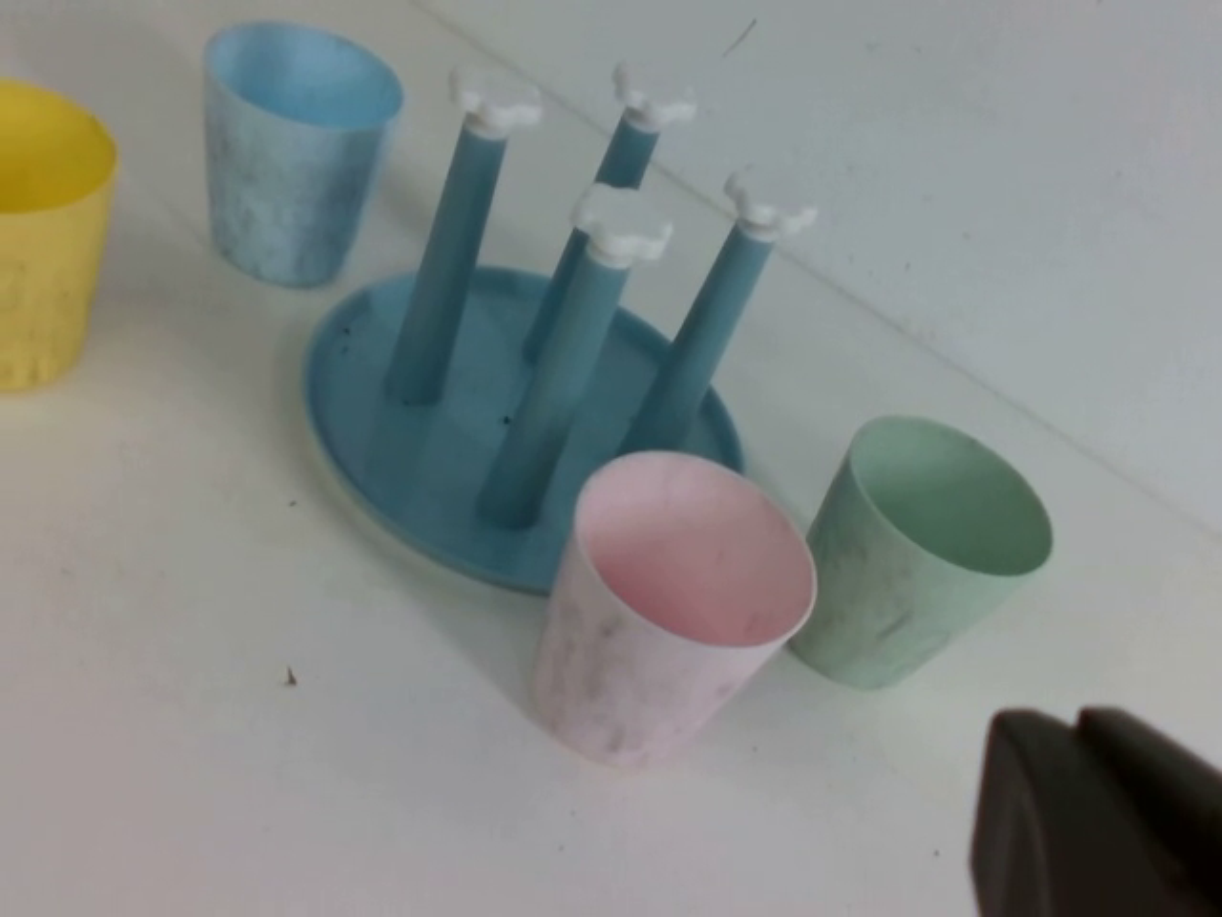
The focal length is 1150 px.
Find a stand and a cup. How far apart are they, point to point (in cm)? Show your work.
Stand: pixel (401, 449), depth ≈ 45.2 cm
Cup: pixel (917, 554), depth ≈ 38.2 cm
Offset in the image plane ≈ 18.6 cm
Depth offset = 45.2 − 38.2 = 7.0 cm
Total distance = √(offset in the image plane² + depth offset²) = √(18.6² + 7.0²) = 19.9 cm
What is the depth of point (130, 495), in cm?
39.7
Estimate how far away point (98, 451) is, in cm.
40.5
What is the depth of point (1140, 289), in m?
0.589
